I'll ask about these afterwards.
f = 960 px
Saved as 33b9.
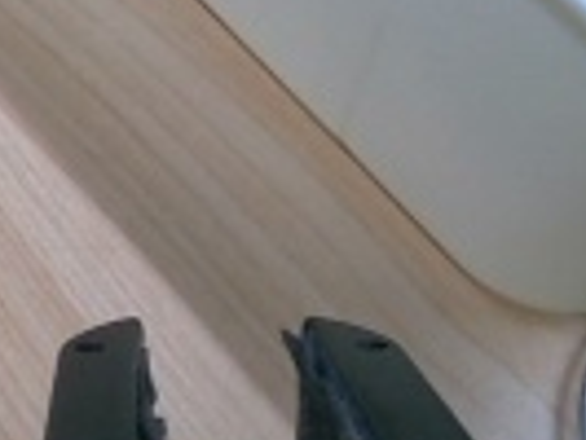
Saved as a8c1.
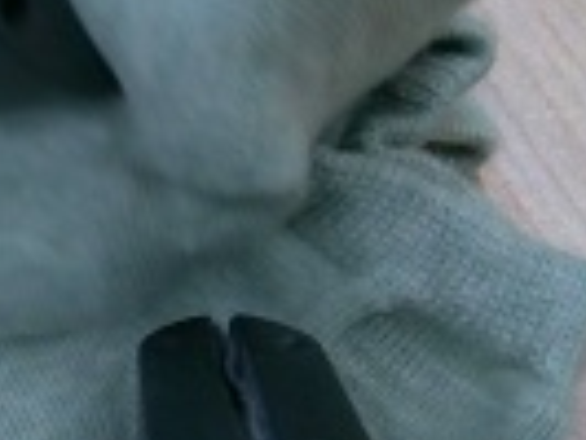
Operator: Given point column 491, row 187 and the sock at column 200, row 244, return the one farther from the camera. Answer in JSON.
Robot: {"result": "point column 491, row 187"}
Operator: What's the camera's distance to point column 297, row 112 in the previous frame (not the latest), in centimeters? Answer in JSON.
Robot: {"result_cm": 19.2}
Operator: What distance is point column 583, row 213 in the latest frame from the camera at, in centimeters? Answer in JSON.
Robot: {"result_cm": 12.5}
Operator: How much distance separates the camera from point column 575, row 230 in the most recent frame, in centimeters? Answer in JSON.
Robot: {"result_cm": 12.4}
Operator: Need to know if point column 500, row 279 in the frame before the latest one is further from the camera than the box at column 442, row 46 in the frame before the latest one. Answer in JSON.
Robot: {"result": true}
